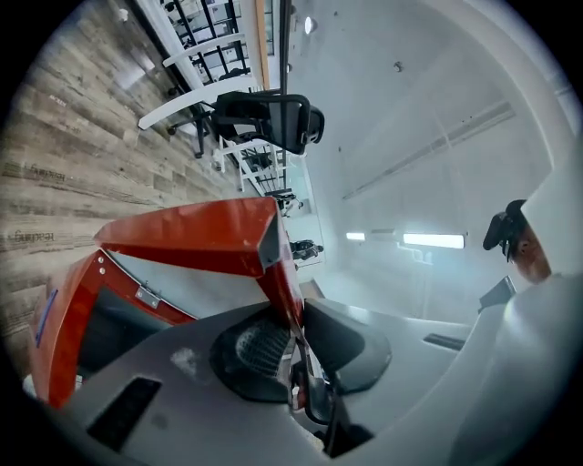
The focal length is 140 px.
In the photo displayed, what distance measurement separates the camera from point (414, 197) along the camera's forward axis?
2314 millimetres

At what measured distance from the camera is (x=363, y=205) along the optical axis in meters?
4.334

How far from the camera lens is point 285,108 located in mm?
686

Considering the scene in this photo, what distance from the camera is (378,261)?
3.798m

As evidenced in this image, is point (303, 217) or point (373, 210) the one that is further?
point (303, 217)

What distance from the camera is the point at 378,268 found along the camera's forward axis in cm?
381.2

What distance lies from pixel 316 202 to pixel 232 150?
13.749 feet

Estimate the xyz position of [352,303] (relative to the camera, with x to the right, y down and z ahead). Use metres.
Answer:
(1.446, 1.771, 3.059)

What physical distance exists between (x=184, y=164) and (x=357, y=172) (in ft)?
15.561

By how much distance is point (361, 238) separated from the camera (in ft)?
12.912

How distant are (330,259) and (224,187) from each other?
15.101 feet

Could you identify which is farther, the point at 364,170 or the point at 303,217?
the point at 303,217

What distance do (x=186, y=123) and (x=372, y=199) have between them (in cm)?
447.0

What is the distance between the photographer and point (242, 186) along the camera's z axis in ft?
8.105

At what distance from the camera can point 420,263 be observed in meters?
1.835

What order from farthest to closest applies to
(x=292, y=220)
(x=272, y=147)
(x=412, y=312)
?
(x=292, y=220), (x=412, y=312), (x=272, y=147)

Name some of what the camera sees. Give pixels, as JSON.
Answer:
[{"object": "fire extinguisher box", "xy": [64, 319]}]

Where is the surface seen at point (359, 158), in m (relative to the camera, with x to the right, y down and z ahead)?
(2.082, -2.380, 3.903)
